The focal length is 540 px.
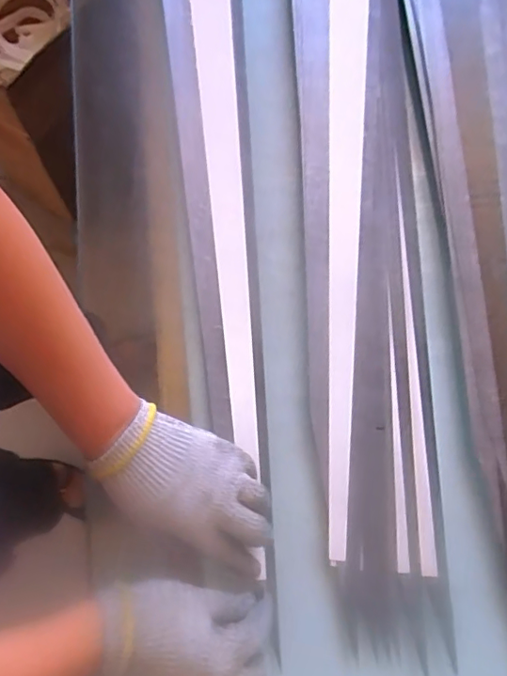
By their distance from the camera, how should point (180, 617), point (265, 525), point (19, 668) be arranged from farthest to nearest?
point (265, 525) → point (180, 617) → point (19, 668)

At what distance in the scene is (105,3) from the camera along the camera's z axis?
0.629 meters

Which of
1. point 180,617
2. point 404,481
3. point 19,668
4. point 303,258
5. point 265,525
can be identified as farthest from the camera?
point 303,258

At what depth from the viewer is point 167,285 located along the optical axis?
503 millimetres

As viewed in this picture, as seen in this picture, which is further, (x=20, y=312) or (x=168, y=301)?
(x=168, y=301)

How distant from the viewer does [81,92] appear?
0.564 meters

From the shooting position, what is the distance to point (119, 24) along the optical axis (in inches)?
23.34

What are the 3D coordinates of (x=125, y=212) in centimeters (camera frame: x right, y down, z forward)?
(-12.2, -11.9, 51.0)

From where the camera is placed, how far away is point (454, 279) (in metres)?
0.525

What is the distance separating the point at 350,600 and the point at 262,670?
0.104 m

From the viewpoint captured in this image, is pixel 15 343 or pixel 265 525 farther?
pixel 265 525

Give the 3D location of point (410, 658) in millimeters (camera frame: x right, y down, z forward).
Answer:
(126, 260, 437)

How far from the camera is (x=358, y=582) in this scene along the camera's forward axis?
1.494 feet

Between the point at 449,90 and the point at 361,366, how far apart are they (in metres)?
0.299

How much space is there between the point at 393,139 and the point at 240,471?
0.353 meters

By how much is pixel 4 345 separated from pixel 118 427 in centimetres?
9.8

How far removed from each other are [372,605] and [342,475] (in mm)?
108

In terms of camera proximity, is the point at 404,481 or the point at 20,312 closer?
the point at 20,312

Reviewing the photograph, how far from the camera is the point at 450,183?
55.8 centimetres

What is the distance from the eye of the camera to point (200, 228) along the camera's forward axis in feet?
1.708

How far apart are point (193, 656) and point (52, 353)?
8.65 inches

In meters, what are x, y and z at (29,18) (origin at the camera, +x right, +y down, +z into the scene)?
(-0.483, -0.685, 1.160)

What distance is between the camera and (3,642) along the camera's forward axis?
311 mm
